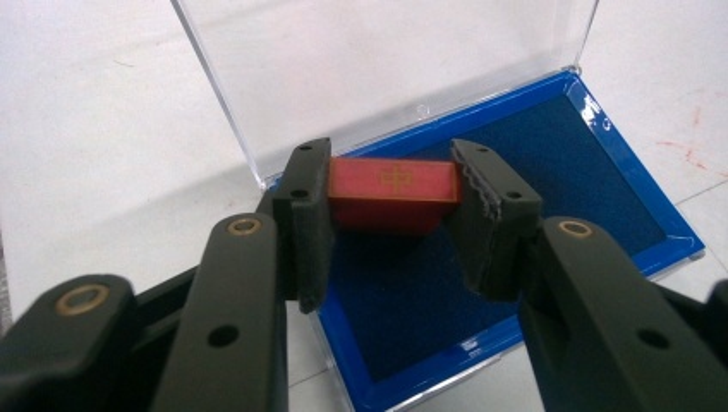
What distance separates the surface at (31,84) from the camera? 6 inches
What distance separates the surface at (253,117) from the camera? 6 inches
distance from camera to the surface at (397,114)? 6 inches
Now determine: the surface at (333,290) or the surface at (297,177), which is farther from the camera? the surface at (333,290)
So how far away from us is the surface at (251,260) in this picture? 3 inches
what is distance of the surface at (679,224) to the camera 5 inches
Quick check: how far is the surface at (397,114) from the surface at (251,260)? 4 inches
